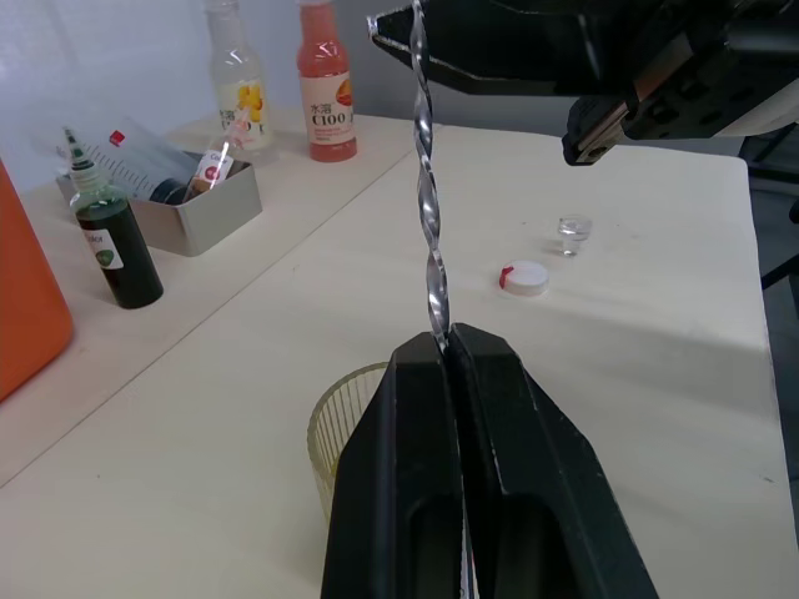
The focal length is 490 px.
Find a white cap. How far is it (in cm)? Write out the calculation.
Position in the image: (522, 277)
Edge pixels: (499, 277), (548, 277)
Apparent size = 548 - 499 = 49 px
Actual size ≈ 3.9 cm
Distance = focal length × actual size / apparent size = 490 × 3.9 / 49 = 39.0 cm
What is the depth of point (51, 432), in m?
0.307
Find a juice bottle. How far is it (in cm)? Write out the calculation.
Position in the image: (322, 63)
Edge pixels: (300, 83), (349, 77)
Apparent size = √((349 - 300)² + (83 - 77)²) = 49 px
Actual size ≈ 5.9 cm
Distance = focal length × actual size / apparent size = 490 × 5.9 / 49 = 59.0 cm
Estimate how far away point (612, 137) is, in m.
0.160
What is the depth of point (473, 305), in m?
0.382
